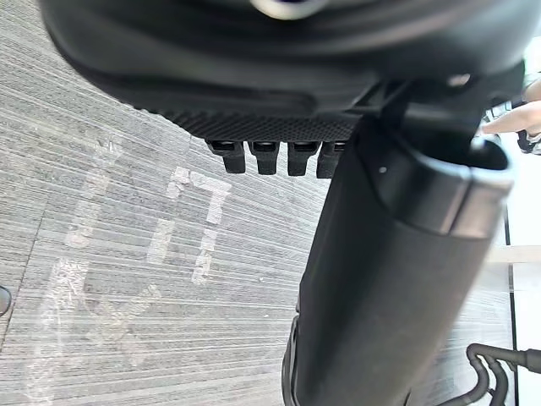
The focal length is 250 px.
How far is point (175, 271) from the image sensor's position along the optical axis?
1.939ft

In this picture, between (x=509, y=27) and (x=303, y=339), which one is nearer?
(x=509, y=27)

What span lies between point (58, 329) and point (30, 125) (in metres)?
0.380

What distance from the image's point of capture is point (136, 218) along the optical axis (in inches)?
21.67

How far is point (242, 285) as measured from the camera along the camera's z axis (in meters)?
0.699

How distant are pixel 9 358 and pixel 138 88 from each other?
2.060ft

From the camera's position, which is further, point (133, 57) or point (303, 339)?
point (303, 339)

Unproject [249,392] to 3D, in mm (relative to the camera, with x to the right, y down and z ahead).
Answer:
(-89, 484, 685)

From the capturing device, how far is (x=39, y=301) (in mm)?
443

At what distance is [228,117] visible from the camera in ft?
0.244

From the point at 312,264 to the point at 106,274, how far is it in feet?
1.928

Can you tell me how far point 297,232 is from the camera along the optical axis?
86.8 centimetres

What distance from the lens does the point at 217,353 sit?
0.637 metres

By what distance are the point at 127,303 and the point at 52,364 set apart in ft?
0.489

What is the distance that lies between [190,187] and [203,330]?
1.170 ft

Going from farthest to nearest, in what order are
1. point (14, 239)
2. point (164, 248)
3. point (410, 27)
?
point (164, 248) → point (14, 239) → point (410, 27)

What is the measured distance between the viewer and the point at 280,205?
2.700 ft

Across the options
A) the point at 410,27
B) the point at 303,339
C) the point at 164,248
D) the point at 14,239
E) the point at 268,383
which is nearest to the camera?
the point at 410,27

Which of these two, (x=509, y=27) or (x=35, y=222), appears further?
(x=35, y=222)

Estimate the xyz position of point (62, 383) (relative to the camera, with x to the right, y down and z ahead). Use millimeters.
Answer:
(-406, 310, 450)

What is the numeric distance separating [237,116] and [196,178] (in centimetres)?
61.3

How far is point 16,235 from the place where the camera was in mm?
432

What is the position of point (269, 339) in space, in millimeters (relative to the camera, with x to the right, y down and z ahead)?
(-39, 369, 743)
